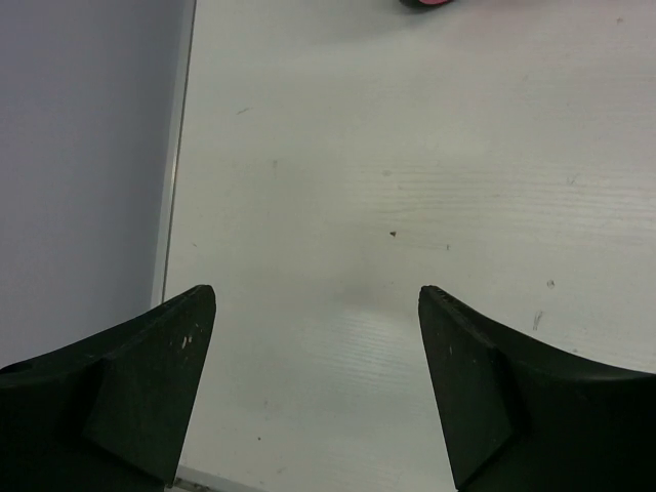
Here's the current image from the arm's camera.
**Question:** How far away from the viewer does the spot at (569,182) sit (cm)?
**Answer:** It's about 22.7 centimeters away.

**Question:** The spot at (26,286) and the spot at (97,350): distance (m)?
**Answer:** Best guess: 0.214 meters.

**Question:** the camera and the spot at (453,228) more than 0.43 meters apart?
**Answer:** No

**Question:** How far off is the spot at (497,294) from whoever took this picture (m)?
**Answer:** Maybe 0.236 meters.

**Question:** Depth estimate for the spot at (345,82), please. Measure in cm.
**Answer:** Close to 26.9 centimeters.

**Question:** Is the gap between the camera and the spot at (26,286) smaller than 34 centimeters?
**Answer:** Yes

